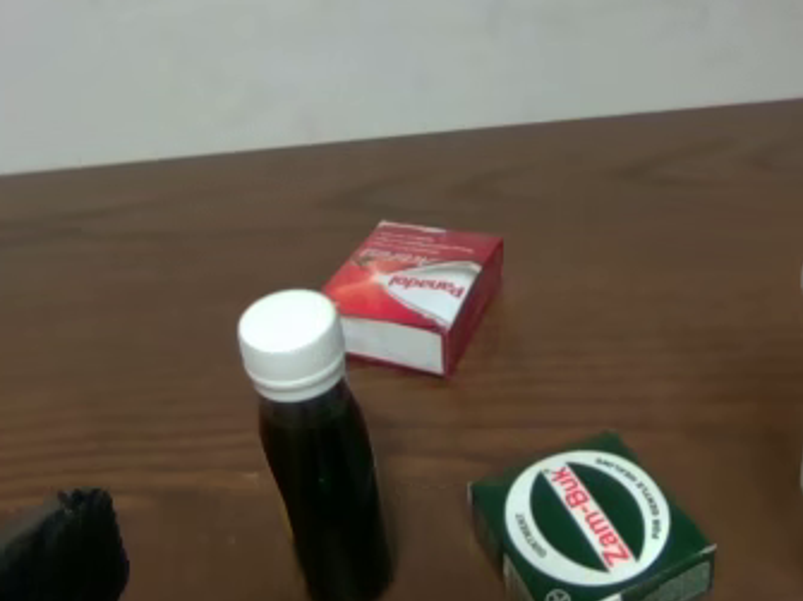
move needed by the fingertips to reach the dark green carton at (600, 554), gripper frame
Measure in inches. right: 1.6, then down: 5.0, then forward: 4.4
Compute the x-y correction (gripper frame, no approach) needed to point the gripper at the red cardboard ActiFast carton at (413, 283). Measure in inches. left: 1.1, then down: 4.3
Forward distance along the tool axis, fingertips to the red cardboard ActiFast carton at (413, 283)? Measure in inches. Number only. 10.2
